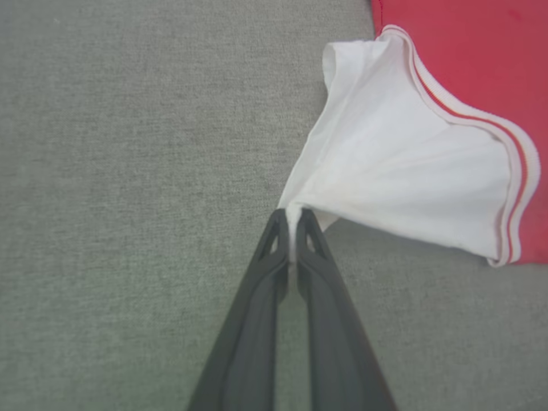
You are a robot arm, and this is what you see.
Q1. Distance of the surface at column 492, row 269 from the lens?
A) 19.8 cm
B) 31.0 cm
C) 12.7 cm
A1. C

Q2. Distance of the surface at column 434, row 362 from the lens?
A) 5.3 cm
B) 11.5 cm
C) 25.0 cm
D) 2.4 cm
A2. B

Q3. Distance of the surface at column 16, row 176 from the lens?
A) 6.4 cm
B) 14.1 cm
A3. B

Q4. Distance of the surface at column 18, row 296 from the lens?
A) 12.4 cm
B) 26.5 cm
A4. A

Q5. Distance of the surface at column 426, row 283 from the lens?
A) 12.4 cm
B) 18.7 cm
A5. A

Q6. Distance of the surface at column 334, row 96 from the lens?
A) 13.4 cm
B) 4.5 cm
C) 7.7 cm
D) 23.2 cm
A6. A

